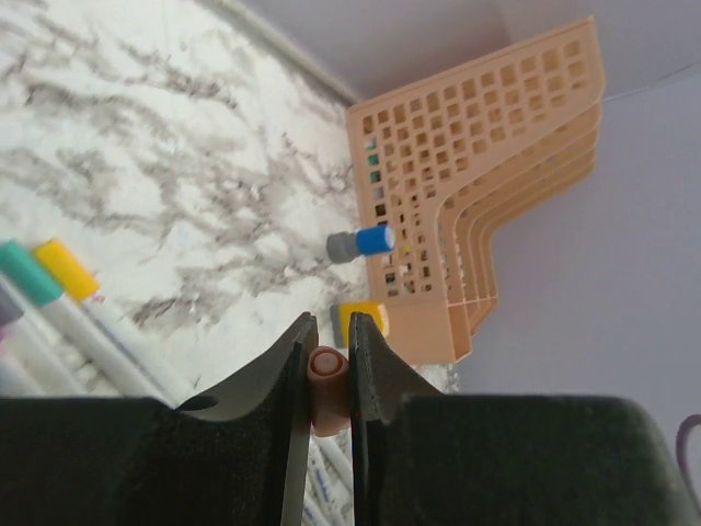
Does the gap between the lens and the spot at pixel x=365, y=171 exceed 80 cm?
No
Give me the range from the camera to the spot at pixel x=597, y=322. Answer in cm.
69.9 cm
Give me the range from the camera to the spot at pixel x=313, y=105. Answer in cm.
46.6 cm
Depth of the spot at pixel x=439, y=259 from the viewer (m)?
0.474 m
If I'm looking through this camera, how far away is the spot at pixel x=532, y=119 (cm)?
43.7 cm
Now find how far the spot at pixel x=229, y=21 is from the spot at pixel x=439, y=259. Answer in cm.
30.4 cm
